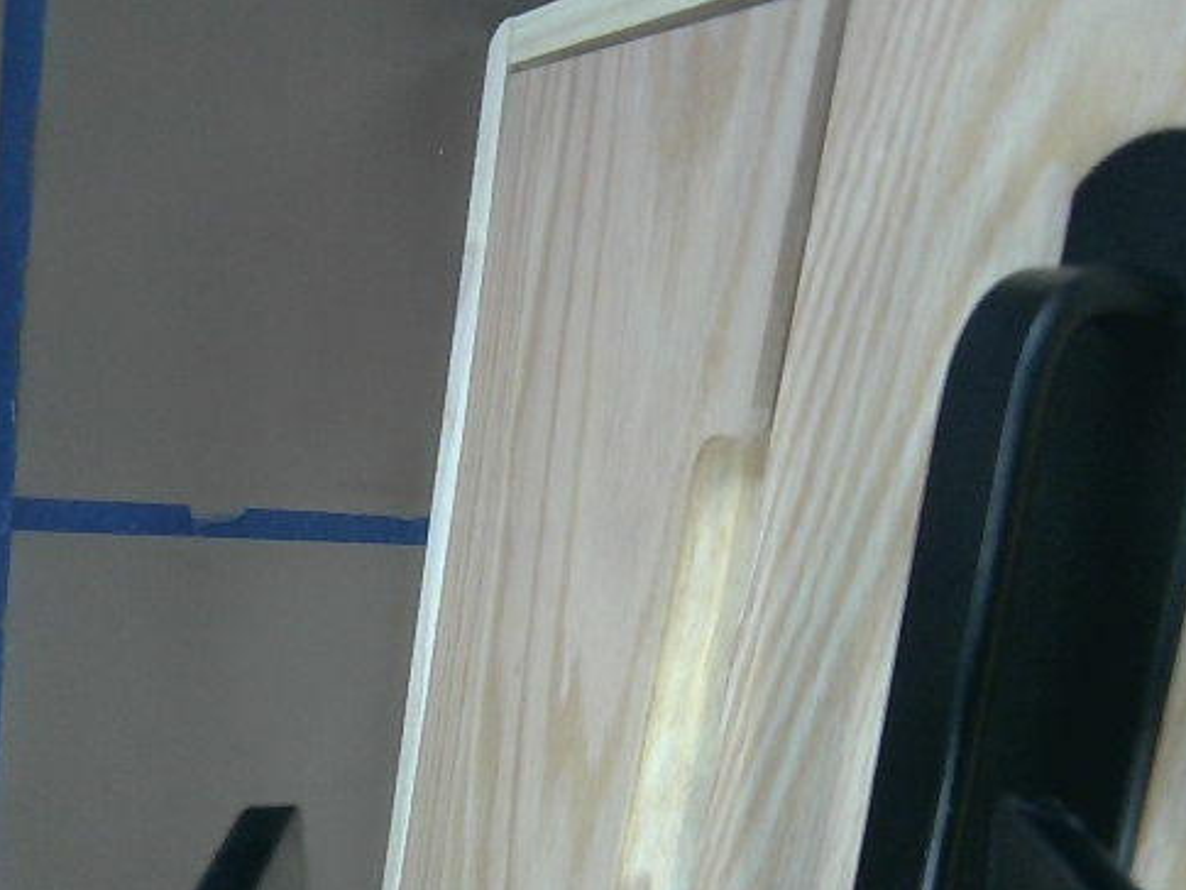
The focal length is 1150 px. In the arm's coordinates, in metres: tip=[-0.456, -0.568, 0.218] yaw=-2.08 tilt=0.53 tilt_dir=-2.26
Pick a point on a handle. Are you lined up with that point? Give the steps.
Handle: pixel (1084, 404)
Going straight down, the gripper lands at: (233, 498)
Error right in the image ≈ 0.052 m
Error up in the image ≈ 0.058 m
Image right, in the arm's axes = (cos(yaw), sin(yaw)) = (cos(-2.08), sin(-2.08)) = (-0.487, -0.873)
Image up, in the arm's axes = (-sin(yaw), cos(yaw)) = (0.873, -0.487)
Move = error right × image right + error up × image up = 0.052 × (-0.487, -0.873) + 0.058 × (0.873, -0.487) = (0.025, -0.074) m
Goal = tip + move = (-0.456, -0.568) + (0.025, -0.074) = (-0.431, -0.642) m
Distance to move = √(0.025² + (-0.074)²) = 0.078 m
Lined up (within 0.02 m)? 0.078 ≥ 0.02, so no
